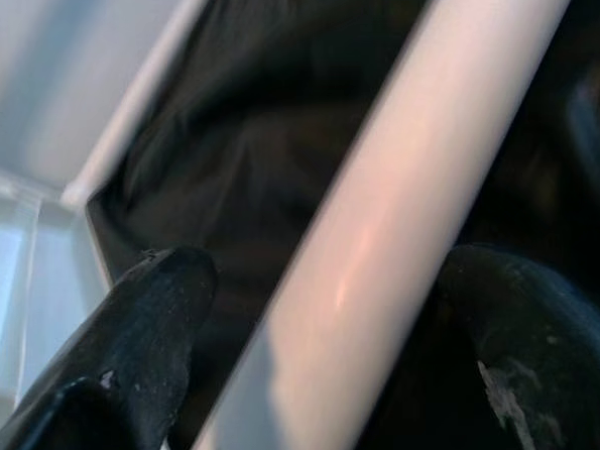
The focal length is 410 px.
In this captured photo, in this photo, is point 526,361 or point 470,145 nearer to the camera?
point 526,361

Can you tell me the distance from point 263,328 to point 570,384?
6.6 cm

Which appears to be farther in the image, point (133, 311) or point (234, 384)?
point (234, 384)

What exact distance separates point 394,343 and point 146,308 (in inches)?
2.21

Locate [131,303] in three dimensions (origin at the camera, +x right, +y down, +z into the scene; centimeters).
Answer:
(-2.8, 1.3, 6.7)

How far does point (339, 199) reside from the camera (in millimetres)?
107

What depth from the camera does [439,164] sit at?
0.322 feet

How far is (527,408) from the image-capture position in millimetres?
70

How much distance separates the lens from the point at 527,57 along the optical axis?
0.107 m

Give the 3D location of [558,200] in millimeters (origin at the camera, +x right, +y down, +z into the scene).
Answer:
(64, -6, 101)

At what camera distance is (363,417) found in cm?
9.2

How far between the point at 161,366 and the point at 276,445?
3.2 centimetres

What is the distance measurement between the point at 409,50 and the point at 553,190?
0.055 meters

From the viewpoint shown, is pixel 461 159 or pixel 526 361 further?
pixel 461 159

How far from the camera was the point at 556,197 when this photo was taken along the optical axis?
101 mm

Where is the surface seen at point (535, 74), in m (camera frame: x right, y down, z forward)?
(0.065, -0.042, 0.112)

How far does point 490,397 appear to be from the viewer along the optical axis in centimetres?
8.2

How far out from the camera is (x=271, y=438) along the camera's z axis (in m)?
0.085

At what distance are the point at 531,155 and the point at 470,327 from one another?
50 millimetres

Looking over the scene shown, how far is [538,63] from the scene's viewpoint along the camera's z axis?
113 mm

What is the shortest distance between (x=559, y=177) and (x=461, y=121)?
2.8 centimetres
